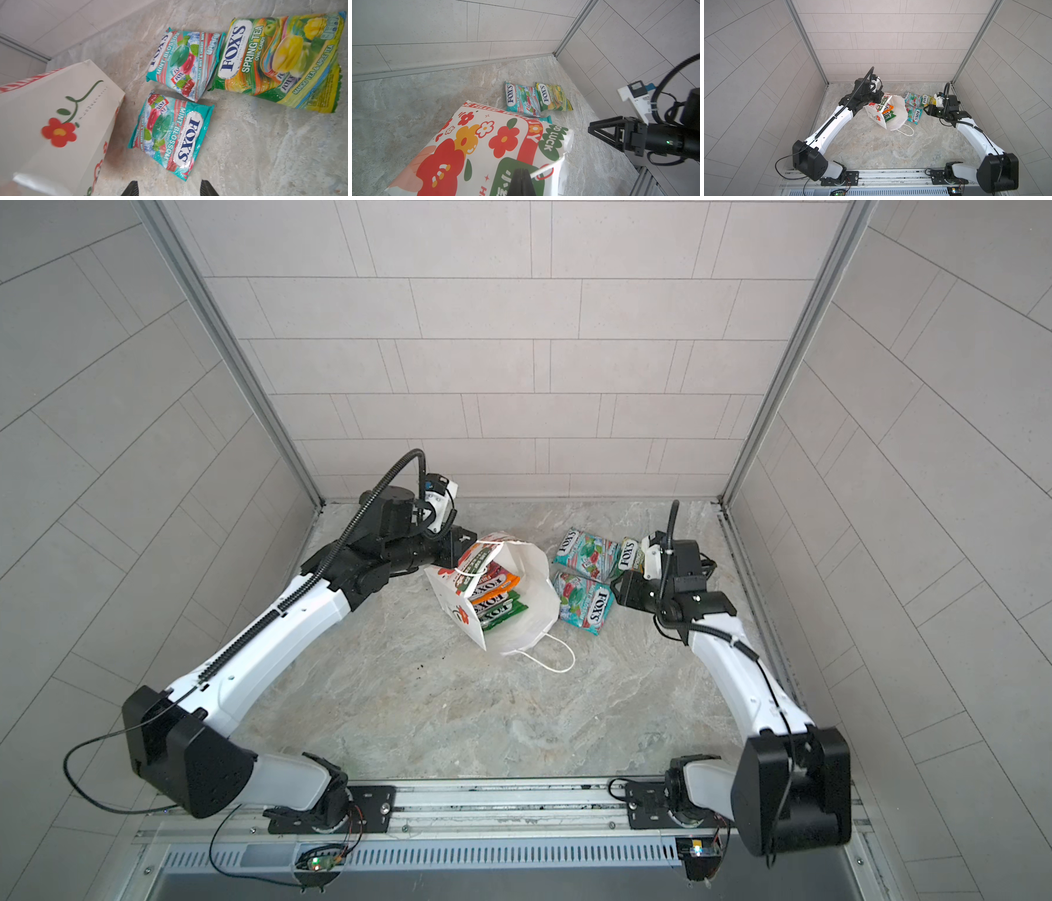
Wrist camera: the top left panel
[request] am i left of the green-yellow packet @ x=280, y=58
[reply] yes
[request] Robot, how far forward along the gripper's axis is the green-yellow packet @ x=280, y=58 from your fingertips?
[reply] Along where the gripper points, the separation between its tips and the green-yellow packet @ x=280, y=58 is 13.8 cm.
